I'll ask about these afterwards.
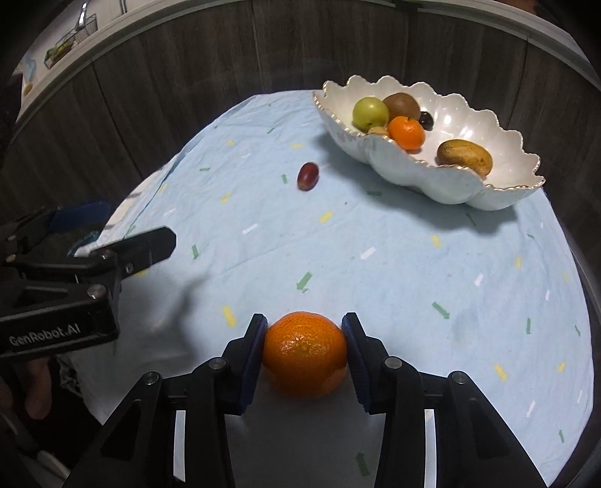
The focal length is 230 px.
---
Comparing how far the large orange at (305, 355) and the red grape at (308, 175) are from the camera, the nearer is the large orange.
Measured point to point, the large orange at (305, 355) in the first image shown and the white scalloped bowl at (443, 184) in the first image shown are 15 cm apart.
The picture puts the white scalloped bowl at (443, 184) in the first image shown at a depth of 14 cm.
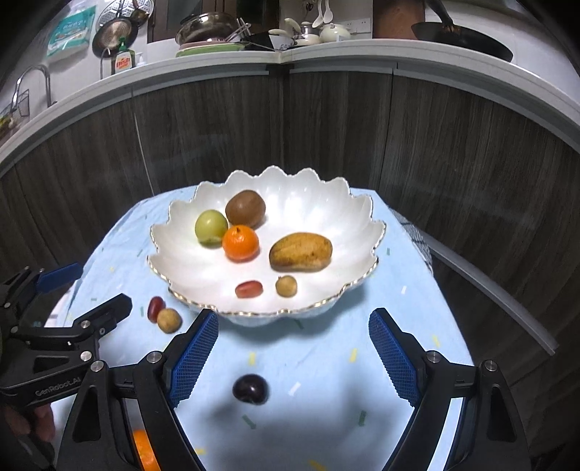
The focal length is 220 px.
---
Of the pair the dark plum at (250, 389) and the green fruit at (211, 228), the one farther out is the green fruit.
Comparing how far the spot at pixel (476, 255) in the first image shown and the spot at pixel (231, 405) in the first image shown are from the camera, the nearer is the spot at pixel (231, 405) in the first image shown.
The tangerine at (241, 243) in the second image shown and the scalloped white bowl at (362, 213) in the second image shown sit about 16 cm from each other.
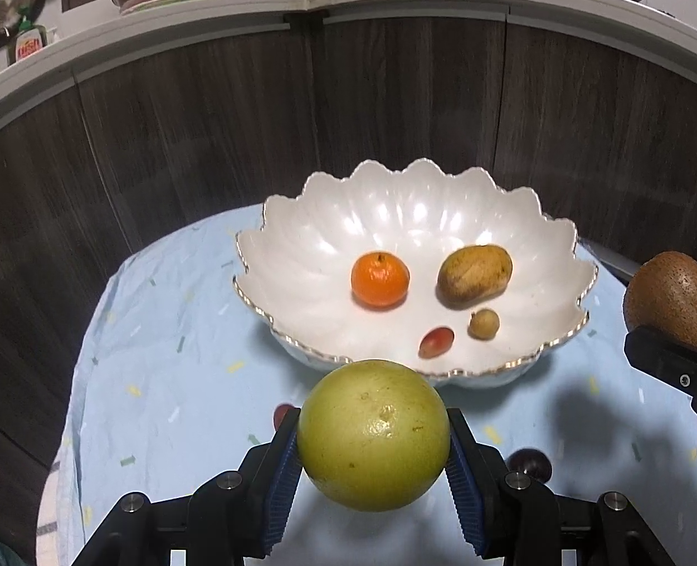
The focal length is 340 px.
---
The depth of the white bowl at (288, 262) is 30 cm.
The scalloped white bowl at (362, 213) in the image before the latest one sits 28 cm from the camera.
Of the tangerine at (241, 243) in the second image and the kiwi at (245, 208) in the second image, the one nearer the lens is the tangerine.
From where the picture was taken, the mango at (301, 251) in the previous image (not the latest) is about 25 cm away.
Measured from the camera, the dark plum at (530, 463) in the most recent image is 15 cm away.
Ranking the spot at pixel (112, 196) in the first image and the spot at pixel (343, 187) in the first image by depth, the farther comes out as the spot at pixel (112, 196) in the first image.
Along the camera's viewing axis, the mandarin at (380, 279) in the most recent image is 26 cm out.
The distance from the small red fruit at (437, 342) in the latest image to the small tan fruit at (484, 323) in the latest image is 4 cm.
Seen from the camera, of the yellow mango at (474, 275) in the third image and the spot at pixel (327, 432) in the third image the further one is the yellow mango at (474, 275) in the third image.
